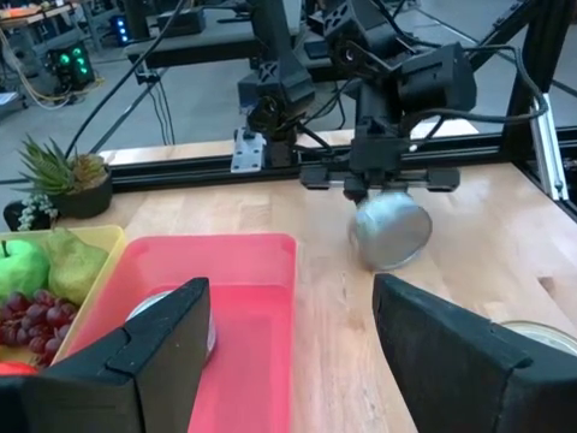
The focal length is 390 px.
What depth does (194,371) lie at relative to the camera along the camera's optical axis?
0.086 meters

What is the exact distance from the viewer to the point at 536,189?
0.567 metres

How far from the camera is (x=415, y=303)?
0.087 meters

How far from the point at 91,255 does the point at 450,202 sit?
18.23 inches

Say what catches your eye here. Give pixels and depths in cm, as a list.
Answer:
- can (392, 229): 42.2 cm

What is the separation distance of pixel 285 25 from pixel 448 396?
1.839ft

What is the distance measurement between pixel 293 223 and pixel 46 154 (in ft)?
1.179

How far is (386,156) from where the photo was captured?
445 mm

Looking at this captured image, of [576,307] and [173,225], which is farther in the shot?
[173,225]

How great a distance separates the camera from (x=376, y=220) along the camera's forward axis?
0.423 meters

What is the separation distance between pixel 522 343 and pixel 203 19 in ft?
3.847

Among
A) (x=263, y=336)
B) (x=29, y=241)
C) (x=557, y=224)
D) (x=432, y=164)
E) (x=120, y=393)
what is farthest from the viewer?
(x=432, y=164)

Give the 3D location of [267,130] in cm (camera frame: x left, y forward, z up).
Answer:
(3.4, 60.7, 13.4)

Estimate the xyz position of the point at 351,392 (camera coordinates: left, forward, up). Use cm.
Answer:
(-5.3, 33.5, -15.0)

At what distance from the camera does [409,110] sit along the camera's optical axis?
45.0 centimetres

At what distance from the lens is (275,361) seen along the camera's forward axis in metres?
0.363

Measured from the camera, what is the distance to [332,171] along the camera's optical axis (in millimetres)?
500

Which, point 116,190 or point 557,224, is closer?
point 557,224
